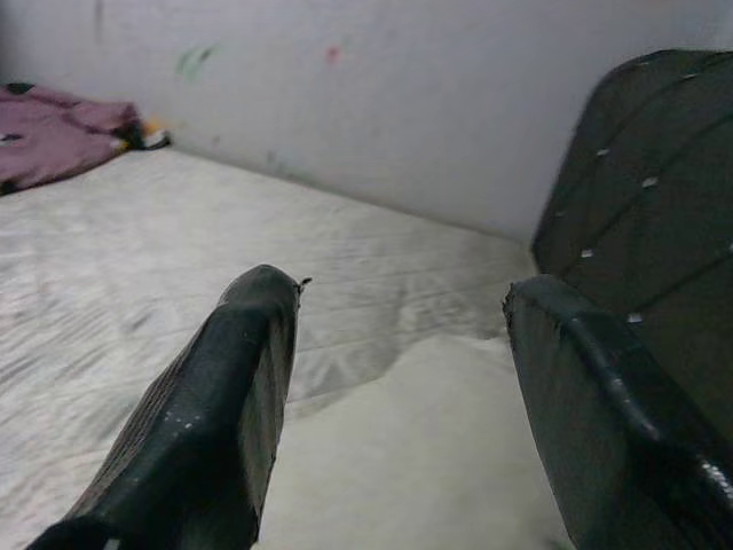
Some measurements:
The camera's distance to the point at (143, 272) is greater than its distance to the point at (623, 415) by 78.5 centimeters.
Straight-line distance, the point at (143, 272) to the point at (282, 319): 85.8 centimeters.
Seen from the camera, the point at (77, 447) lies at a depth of 51.9 centimeters.
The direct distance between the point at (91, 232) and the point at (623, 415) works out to 105.6 centimeters.
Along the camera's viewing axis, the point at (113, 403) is 58.0 centimeters out.
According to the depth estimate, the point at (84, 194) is 107.5 centimeters from the camera.
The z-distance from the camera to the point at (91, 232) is 93.1 centimeters.
